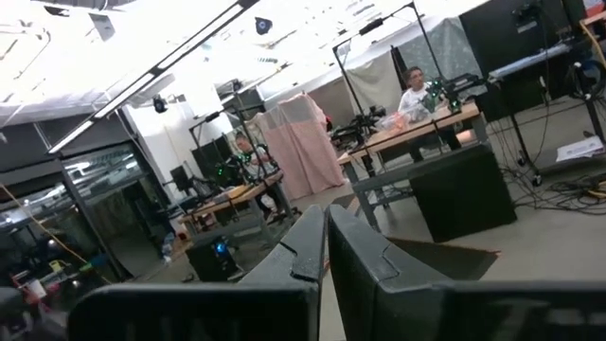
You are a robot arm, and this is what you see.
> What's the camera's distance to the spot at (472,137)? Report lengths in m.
Roughly 2.41 m from the viewpoint.
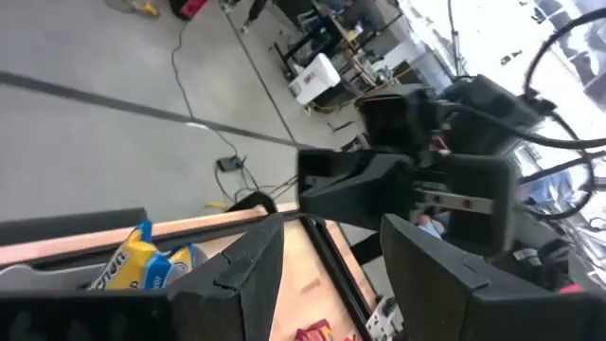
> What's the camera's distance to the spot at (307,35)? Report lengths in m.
Roughly 4.80 m from the viewpoint.
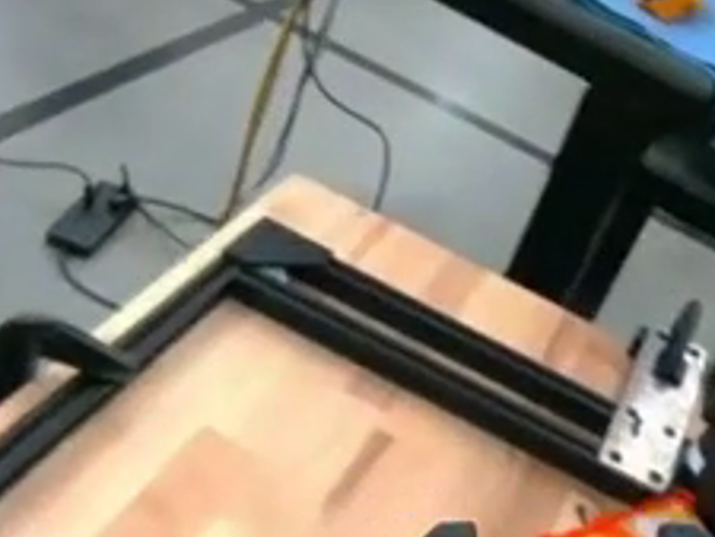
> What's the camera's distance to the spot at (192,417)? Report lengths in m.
Roughly 0.64 m from the viewpoint.
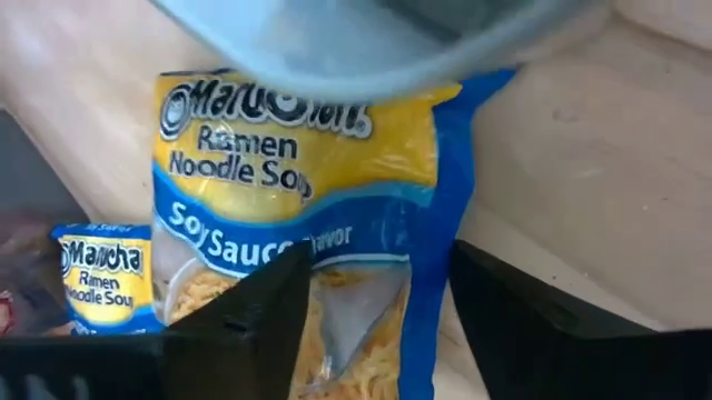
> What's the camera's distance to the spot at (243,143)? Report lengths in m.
Roughly 0.12 m from the viewpoint.
